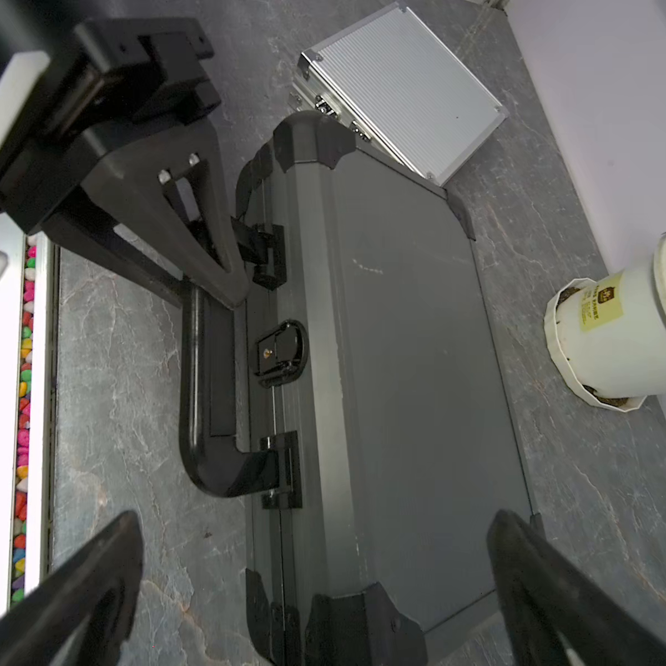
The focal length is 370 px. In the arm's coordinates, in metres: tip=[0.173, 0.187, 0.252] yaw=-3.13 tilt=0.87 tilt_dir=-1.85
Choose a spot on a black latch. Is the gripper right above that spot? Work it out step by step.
Black latch: pixel (282, 354)
Going straight down, the gripper lands at: (221, 491)
Gap right in the picture ≈ 0.013 m
Gap up in the picture ≈ 0.072 m
Picture right, in the arm's axes = (cos(yaw), sin(yaw)) = (cos(-3.13), sin(-3.13)) = (-1.000, -0.012)
Picture up, in the arm's axes = (-sin(yaw), cos(yaw)) = (0.012, -1.000)
Move = gap right · picture right + gap up · picture up = 0.013 · (-1.000, -0.012) + 0.072 · (0.012, -1.000) = (-0.012, -0.072) m
New position = tip + move = (0.173, 0.187) + (-0.012, -0.072) = (0.161, 0.115) m
Distance to move = √((-0.012)² + (-0.072)²) = 0.073 m
Lined up (within 0.02 m)? 0.073 ≥ 0.02, so no
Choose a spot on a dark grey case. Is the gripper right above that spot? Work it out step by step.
Dark grey case: pixel (386, 424)
Going straight down, the gripper lands at: (221, 491)
Gap right in the picture ≈ 0.074 m
Gap up in the picture ≈ 0.039 m
Picture right, in the arm's axes = (cos(yaw), sin(yaw)) = (cos(-3.13), sin(-3.13)) = (-1.000, -0.012)
Picture up, in the arm's axes = (-sin(yaw), cos(yaw)) = (0.012, -1.000)
Move = gap right · picture right + gap up · picture up = 0.074 · (-1.000, -0.012) + 0.039 · (0.012, -1.000) = (-0.074, -0.040) m
New position = tip + move = (0.173, 0.187) + (-0.074, -0.040) = (0.099, 0.147) m
Distance to move = √((-0.074)² + (-0.040)²) = 0.084 m
Lined up (within 0.02 m)? 0.084 ≥ 0.02, so no
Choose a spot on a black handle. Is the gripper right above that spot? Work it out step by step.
Black handle: pixel (230, 473)
Going straight down, the gripper lands at: (221, 491)
Gap right in the picture ≈ -0.012 m, ignoring height (the point only appears right of the landing spot because of the viewpoint)
Gap up in the picture ≈ 0.014 m
Picture right, in the arm's axes = (cos(yaw), sin(yaw)) = (cos(-3.13), sin(-3.13)) = (-1.000, -0.012)
Picture up, in the arm's axes = (-sin(yaw), cos(yaw)) = (0.012, -1.000)
Move = gap right · picture right + gap up · picture up = -0.012 · (-1.000, -0.012) + 0.014 · (0.012, -1.000) = (0.012, -0.014) m
New position = tip + move = (0.173, 0.187) + (0.012, -0.014) = (0.185, 0.173) m
Distance to move = √(0.012² + (-0.014)²) = 0.018 m
Lined up (within 0.02 m)? 0.018 < 0.02, so yes
